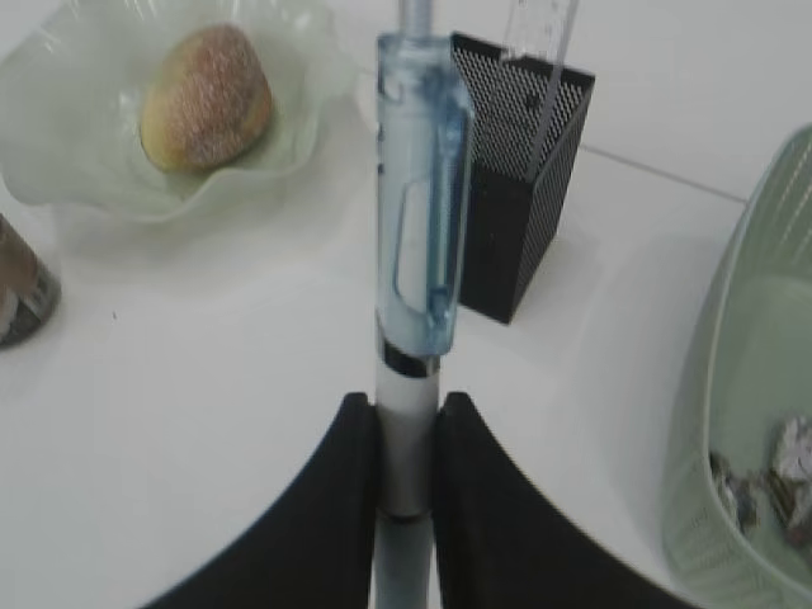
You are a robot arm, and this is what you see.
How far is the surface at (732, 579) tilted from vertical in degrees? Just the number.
7
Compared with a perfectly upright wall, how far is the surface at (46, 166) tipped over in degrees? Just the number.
39
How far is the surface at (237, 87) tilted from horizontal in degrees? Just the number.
70
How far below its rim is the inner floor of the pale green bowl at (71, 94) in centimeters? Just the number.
5.1
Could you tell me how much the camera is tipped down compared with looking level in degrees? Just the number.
58
